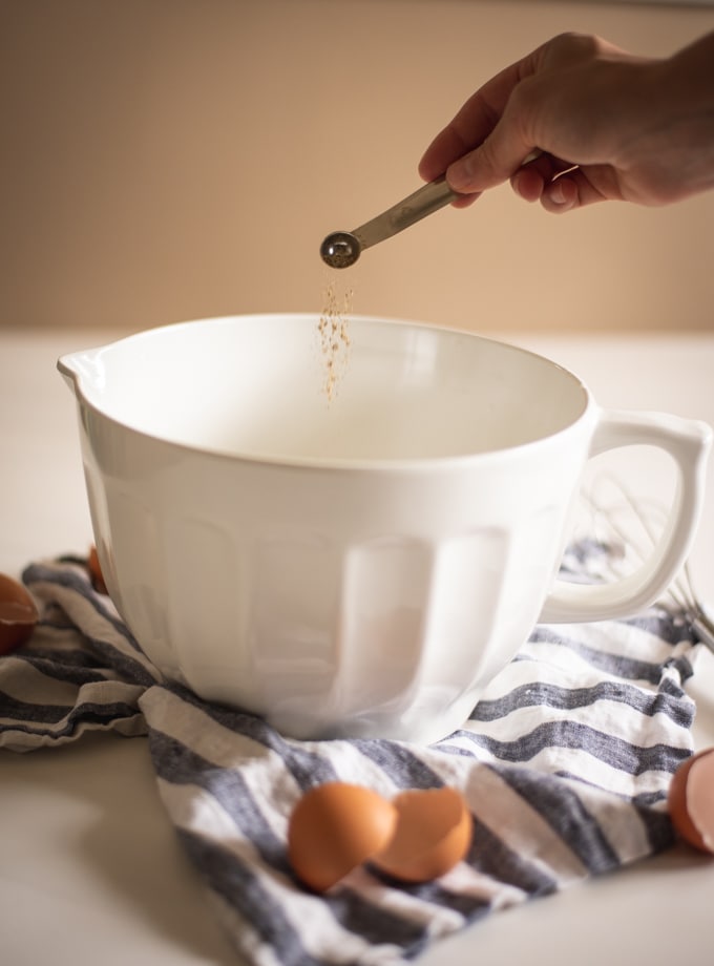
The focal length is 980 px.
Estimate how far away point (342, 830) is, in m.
0.43
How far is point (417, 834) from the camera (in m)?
0.44
